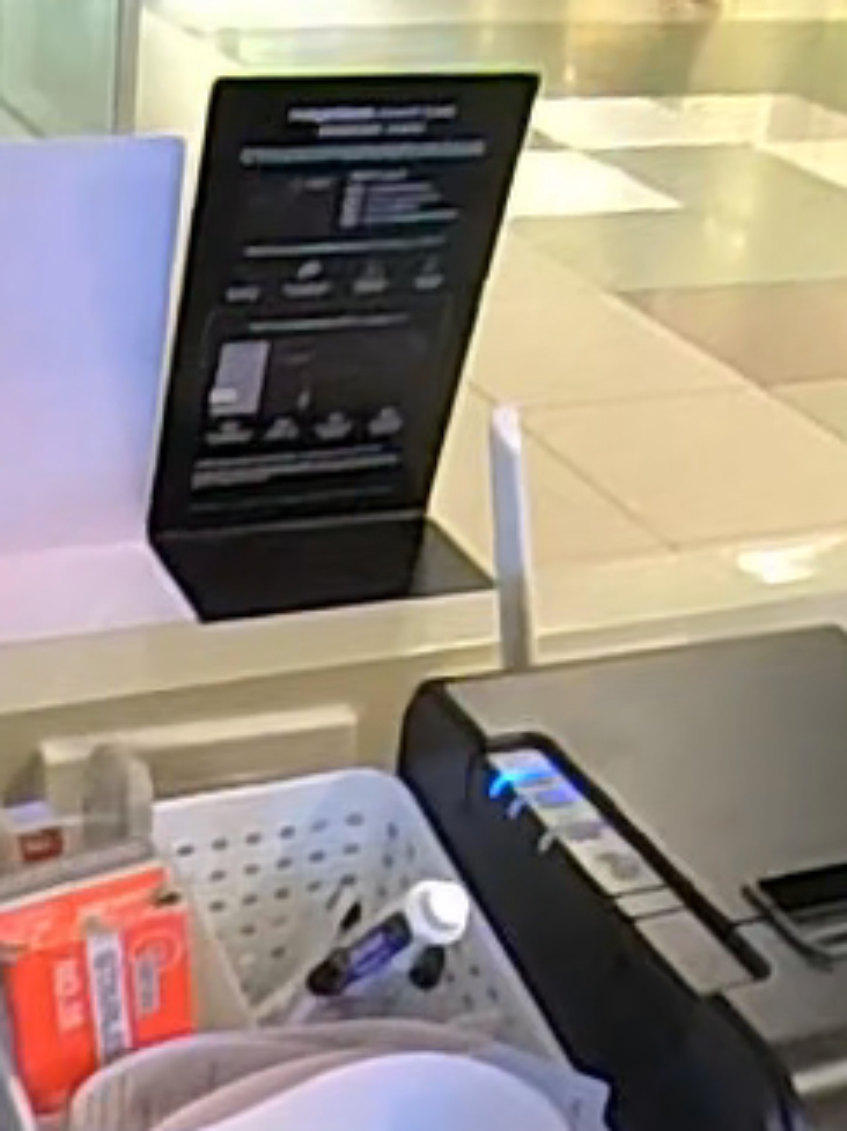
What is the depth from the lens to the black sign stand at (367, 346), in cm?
74.8
